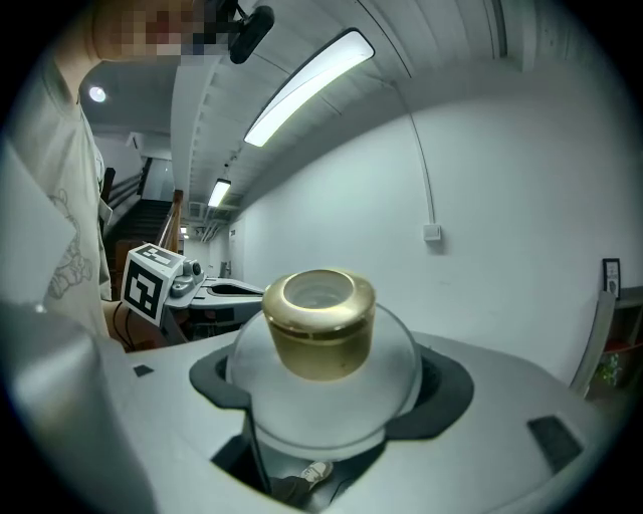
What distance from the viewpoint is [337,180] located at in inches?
45.42

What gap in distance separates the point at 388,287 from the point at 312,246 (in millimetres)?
731

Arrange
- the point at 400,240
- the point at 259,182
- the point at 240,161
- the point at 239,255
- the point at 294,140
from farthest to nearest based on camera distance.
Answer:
1. the point at 239,255
2. the point at 259,182
3. the point at 240,161
4. the point at 294,140
5. the point at 400,240

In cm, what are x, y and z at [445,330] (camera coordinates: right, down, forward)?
(63.4, 39.2, 60.9)

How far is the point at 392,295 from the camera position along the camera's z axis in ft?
2.75

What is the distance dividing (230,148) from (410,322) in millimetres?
2532

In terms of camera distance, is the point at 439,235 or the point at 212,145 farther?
the point at 212,145

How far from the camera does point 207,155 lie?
5.122 ft

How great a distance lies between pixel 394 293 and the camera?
0.83 metres

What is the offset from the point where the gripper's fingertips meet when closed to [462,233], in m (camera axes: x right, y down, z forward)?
(0.682, -0.157, 0.470)

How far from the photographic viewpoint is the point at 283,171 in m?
1.77

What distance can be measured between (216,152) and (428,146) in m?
2.32

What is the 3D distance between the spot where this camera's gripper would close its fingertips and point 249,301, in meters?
0.10

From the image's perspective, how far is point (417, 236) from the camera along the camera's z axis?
742 mm

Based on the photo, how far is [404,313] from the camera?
77.7 centimetres

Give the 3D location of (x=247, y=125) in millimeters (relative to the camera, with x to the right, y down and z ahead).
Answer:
(-792, -1366, 1225)

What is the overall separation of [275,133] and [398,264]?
178.5 cm

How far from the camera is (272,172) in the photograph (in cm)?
199.6

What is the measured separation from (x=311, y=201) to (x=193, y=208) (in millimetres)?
3405

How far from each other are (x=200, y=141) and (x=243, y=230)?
5.744 feet

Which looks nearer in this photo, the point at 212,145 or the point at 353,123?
the point at 353,123

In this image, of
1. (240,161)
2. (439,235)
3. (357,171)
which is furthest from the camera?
(240,161)

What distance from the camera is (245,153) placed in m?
1.67

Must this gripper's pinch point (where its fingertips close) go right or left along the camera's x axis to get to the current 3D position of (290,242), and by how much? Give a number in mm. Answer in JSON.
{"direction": "left", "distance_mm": 329}

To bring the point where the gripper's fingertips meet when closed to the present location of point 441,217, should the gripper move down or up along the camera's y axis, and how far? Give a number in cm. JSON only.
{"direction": "up", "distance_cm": 24.5}

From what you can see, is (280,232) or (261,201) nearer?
(280,232)

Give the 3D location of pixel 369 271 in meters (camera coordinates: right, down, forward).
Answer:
(0.300, 0.108, 0.951)
